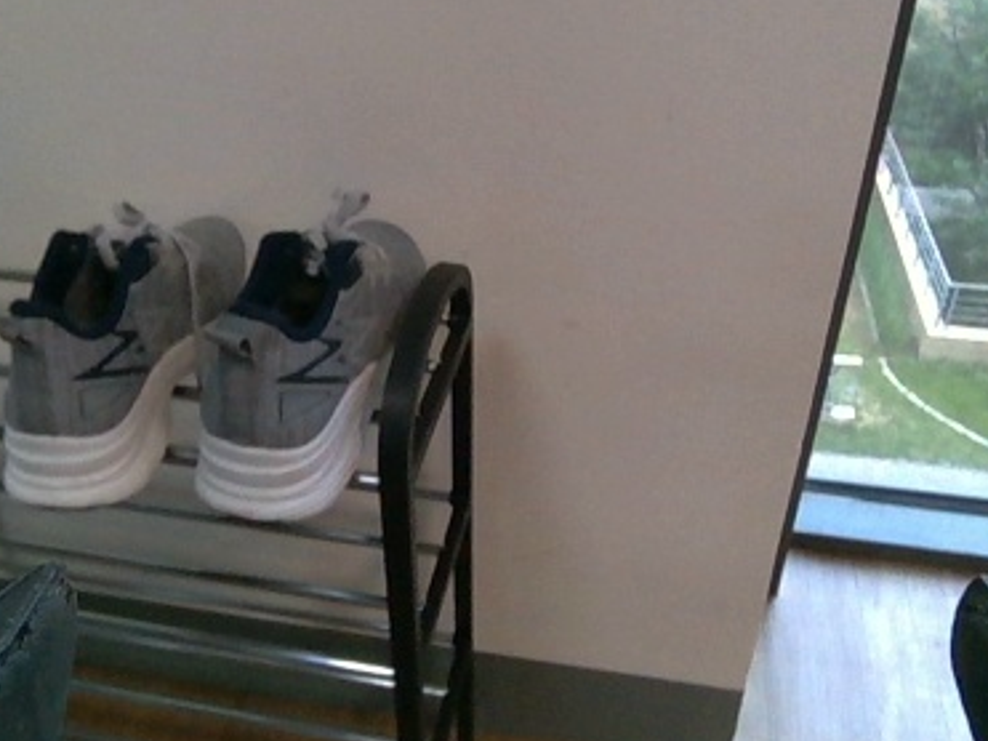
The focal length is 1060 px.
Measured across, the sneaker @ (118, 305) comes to 0.094 m.
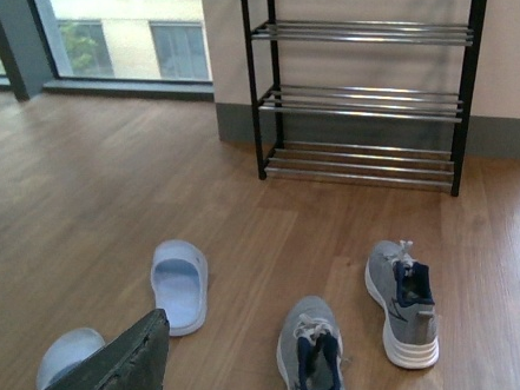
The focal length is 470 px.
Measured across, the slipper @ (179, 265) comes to 0.099 m.
